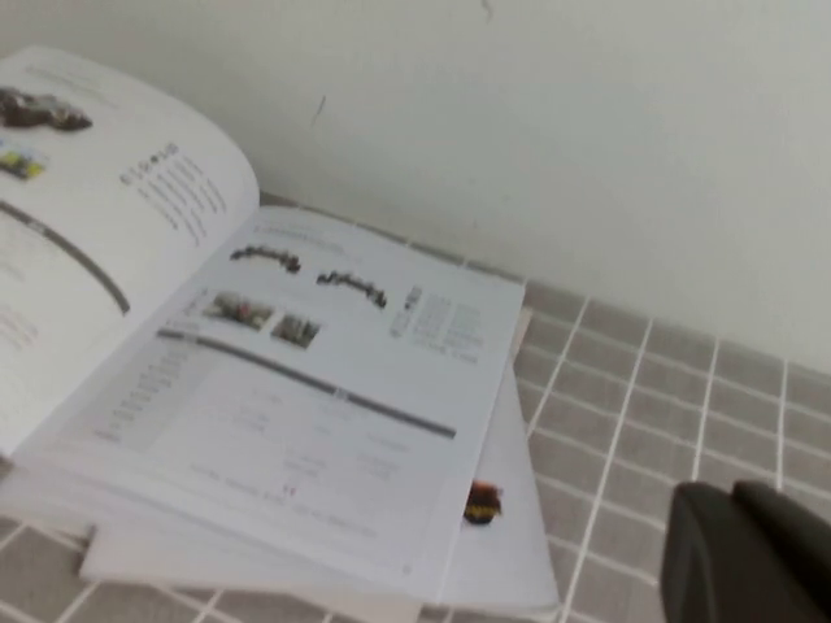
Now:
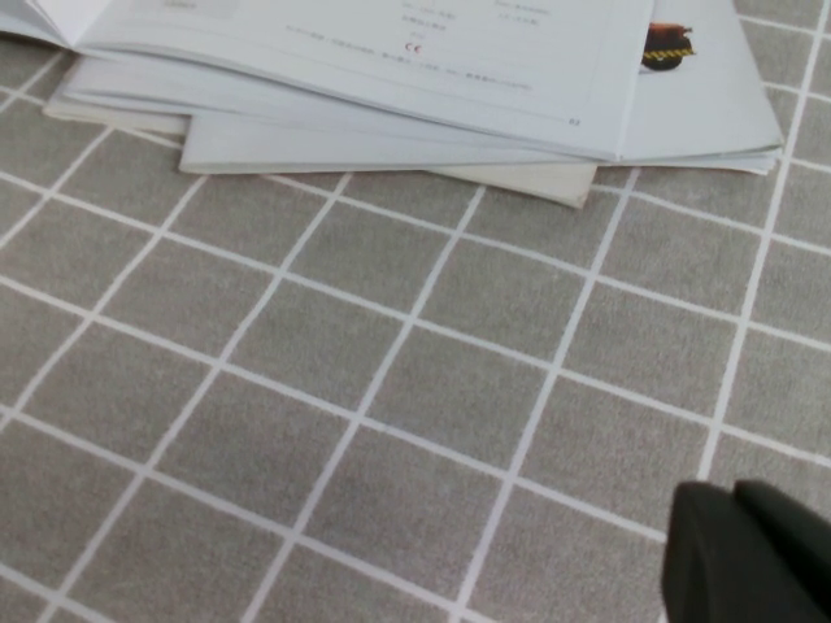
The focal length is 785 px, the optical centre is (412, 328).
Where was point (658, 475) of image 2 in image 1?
out of view
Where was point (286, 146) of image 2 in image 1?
[173, 563]
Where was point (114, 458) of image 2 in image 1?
out of view
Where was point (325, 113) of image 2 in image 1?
[211, 538]
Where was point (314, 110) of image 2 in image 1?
[203, 535]
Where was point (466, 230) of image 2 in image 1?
out of view
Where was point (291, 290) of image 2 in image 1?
out of view
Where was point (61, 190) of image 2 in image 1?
out of view
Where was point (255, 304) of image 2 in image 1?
out of view
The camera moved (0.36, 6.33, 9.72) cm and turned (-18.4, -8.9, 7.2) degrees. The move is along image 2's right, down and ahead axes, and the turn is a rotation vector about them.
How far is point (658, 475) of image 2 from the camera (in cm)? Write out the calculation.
Same point in image 1: out of view, so can't triangulate
Depth ≈ 23.4 cm
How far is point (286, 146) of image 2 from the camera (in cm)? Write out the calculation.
Same point in image 1: (173, 563)
Lens distortion: small
With the camera's turn undone = (173, 563) rotated by (18.4, 8.9, -7.2) degrees = (323, 320)
Shift in y = 320 - 146 = 174 px
Pixels from centre = 320 - 328 = -8 px
Depth = (focal length * move down - pixels from centre * move ahead) / shift = (785 * 6.33 - (-8) * 9.72) / 174 = (4969.05 - (-77.76)) / 174 = 5046.81 / 174 = 29.0 cm
